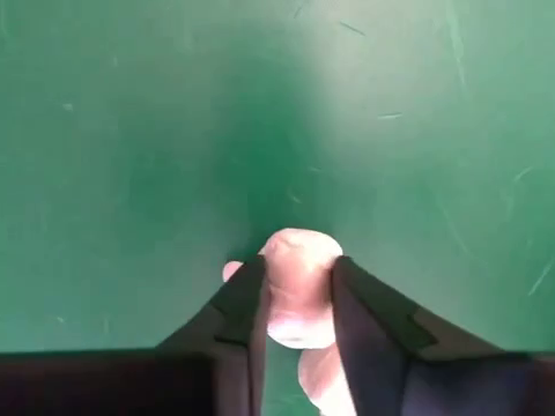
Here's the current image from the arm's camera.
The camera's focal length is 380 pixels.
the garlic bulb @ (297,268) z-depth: 0.106 m
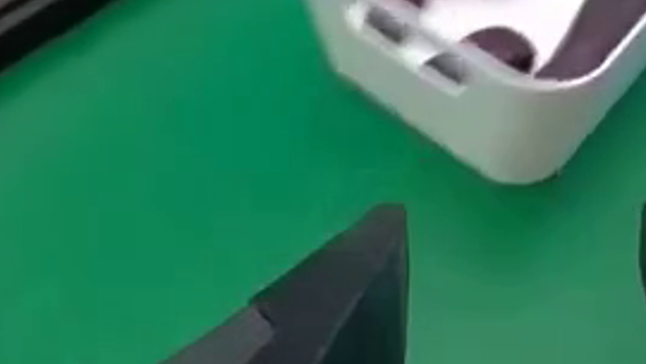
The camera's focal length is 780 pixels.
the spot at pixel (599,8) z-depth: 0.308 m
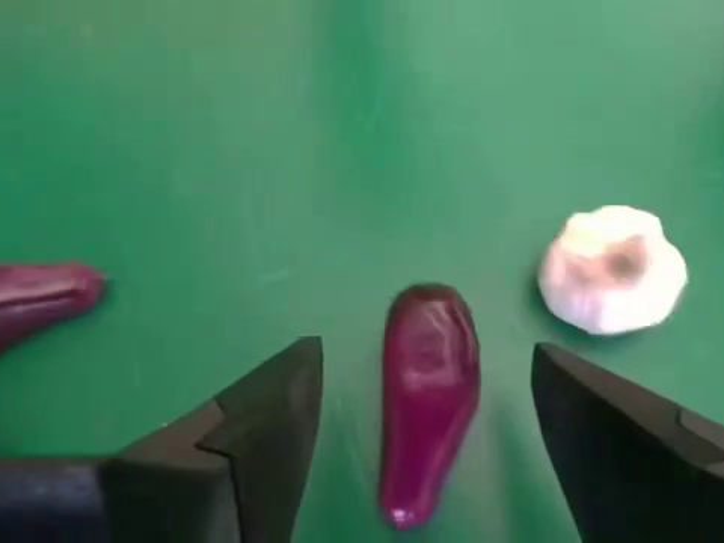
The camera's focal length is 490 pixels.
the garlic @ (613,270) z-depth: 0.115 m
